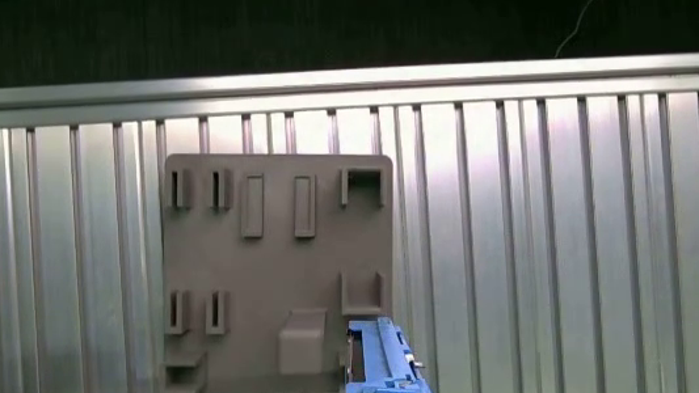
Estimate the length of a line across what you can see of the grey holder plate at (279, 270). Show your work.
True size ≈ 21.5 cm
Opposite edges: (278, 155), (278, 392)
Size in the image = 392 - 155 = 237 px
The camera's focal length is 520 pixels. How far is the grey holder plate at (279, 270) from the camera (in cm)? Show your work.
Distance from the camera = focal length · true size / size in the image = 520 · 21.5 / 237 = 47.2 cm
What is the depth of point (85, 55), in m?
1.263
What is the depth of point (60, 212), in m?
0.470
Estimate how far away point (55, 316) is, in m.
0.469
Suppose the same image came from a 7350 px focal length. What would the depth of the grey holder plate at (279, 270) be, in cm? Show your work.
Distance from the camera = focal length · true size / size in the image = 7350 · 21.5 / 237 = 666.8 cm
